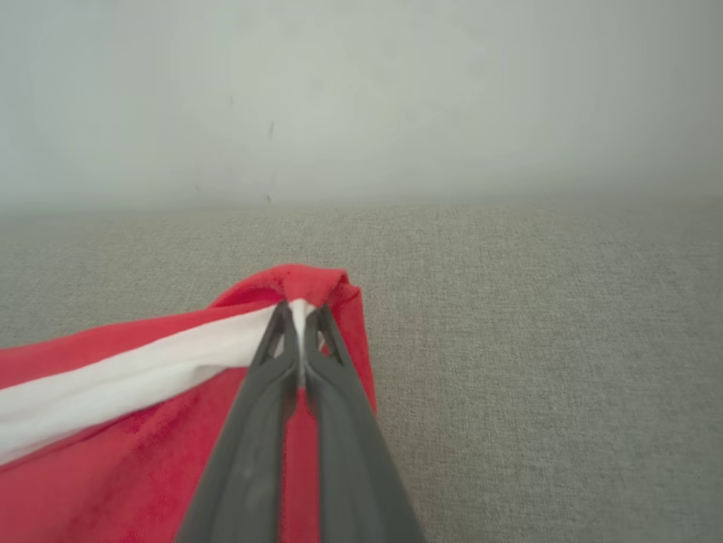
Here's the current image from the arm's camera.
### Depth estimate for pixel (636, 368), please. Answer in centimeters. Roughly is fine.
21cm

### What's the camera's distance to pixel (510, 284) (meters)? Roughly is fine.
0.25m

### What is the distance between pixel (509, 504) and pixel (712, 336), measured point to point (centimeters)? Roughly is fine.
16cm

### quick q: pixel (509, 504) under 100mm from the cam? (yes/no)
no

